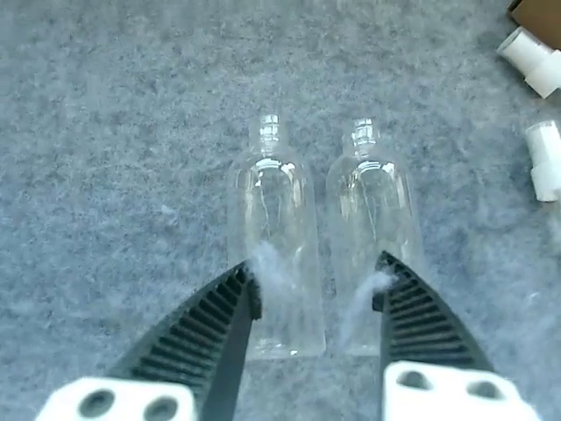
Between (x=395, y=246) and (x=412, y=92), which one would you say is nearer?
(x=395, y=246)

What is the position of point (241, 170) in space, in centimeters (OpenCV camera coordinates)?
(-2.0, -2.1, 20.6)

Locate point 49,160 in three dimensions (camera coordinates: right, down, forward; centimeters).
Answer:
(-11.6, -2.6, 20.0)

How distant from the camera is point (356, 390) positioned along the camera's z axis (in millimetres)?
181

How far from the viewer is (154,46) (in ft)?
0.73

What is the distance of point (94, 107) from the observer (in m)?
0.21

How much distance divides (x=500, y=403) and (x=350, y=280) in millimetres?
123

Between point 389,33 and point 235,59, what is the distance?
94mm

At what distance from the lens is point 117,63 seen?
0.22 m

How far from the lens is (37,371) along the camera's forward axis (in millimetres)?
173

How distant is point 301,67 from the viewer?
22.6 cm

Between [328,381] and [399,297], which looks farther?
[328,381]

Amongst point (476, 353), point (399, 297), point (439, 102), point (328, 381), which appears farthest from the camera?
point (439, 102)

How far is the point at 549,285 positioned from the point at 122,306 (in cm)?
21.1

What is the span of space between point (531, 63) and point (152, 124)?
0.700 ft

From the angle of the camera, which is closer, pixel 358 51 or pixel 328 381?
pixel 328 381

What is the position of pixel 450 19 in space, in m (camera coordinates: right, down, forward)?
(0.105, -0.118, 0.243)

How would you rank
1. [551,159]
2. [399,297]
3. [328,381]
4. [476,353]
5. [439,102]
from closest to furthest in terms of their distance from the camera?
[476,353]
[399,297]
[328,381]
[551,159]
[439,102]

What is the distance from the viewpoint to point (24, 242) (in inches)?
7.38

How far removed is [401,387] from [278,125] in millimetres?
162

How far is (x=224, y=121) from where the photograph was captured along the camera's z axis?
0.21m

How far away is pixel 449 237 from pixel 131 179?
165 mm

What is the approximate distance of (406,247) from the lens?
201mm
